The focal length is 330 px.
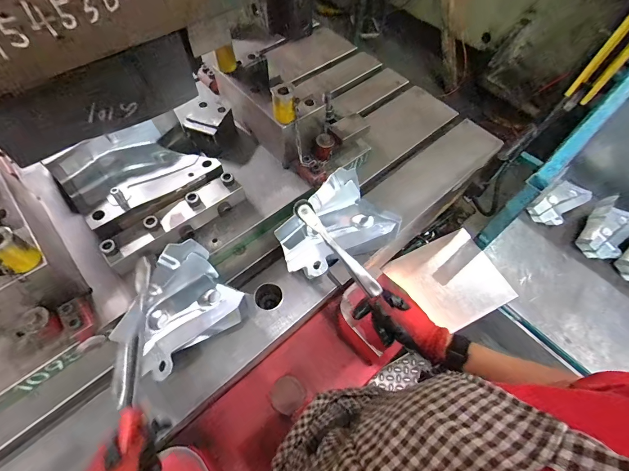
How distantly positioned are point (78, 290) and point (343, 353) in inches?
18.00

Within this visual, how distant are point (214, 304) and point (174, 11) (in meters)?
0.382

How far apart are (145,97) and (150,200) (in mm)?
206

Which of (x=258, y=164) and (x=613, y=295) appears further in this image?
(x=613, y=295)

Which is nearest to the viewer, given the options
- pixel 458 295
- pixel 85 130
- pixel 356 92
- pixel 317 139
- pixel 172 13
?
pixel 172 13

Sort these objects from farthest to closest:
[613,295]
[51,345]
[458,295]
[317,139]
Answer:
[613,295]
[458,295]
[317,139]
[51,345]

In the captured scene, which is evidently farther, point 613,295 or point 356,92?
point 613,295

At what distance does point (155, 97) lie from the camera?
0.429 m

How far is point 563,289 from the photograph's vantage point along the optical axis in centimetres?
103.6

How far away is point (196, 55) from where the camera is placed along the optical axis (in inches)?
17.61

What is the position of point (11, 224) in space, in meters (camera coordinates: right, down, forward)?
(-0.440, -0.015, 0.475)

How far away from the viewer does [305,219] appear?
0.461m

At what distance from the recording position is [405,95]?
2.877 feet

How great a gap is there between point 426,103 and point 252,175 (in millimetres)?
527

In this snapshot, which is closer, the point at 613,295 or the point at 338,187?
the point at 338,187

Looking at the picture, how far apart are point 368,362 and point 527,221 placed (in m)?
0.923

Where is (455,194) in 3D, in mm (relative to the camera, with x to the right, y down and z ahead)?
(385, -112, 895)

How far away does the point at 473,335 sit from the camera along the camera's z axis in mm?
1145

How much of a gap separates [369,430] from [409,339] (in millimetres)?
216

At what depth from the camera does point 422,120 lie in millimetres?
881

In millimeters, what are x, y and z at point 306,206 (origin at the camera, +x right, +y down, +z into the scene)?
(-11, -41, 462)

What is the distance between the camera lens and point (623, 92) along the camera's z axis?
3.493ft

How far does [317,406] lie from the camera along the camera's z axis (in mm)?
453
